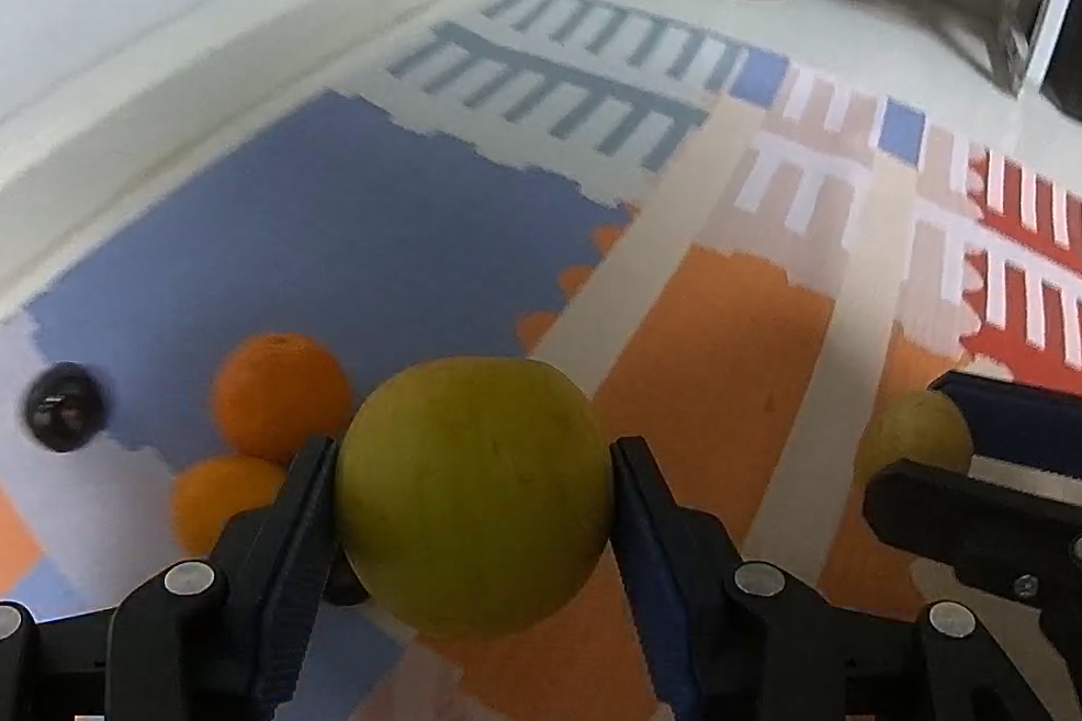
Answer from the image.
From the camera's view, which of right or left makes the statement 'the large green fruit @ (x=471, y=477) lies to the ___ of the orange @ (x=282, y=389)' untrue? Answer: left
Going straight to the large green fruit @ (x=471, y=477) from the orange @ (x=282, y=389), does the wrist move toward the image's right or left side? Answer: right
